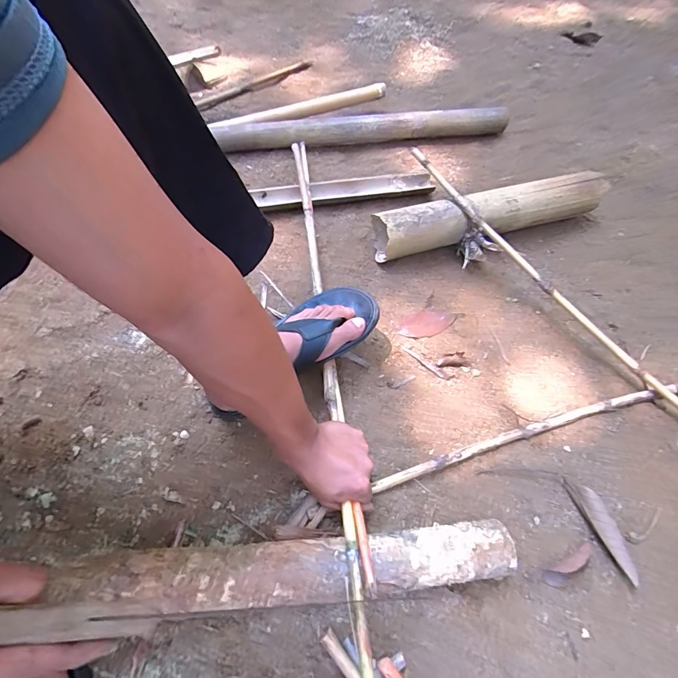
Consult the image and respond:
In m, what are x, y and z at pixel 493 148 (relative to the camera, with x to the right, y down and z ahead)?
(0.386, -0.475, 0.960)

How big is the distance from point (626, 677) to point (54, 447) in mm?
776

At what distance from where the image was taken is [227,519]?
19.82 inches

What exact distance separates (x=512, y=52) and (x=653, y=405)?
45.71 inches

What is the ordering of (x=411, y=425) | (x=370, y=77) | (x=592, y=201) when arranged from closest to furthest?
(x=411, y=425)
(x=592, y=201)
(x=370, y=77)

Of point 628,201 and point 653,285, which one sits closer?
point 653,285

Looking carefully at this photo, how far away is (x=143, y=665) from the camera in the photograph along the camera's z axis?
422 mm

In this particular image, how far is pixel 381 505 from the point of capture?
1.672 ft

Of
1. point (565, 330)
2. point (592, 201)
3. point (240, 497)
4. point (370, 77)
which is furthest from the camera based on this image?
point (370, 77)

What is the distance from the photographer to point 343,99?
0.98 m

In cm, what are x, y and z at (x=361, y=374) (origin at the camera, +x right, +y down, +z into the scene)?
(3.5, 5.7, 61.7)

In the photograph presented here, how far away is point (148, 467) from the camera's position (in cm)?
53.8

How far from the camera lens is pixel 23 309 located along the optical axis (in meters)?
0.66

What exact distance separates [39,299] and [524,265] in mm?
851

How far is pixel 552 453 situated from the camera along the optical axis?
1.863ft

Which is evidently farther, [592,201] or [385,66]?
[385,66]

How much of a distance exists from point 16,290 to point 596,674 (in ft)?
3.32

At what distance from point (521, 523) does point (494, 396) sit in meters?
0.19

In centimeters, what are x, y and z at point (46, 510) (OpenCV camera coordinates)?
(-38.4, 22.6, 50.5)

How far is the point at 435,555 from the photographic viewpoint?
43.4 centimetres

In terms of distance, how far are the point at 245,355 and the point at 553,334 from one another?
1.941 feet

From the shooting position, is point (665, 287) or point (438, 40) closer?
point (665, 287)

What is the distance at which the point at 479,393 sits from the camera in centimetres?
61.9
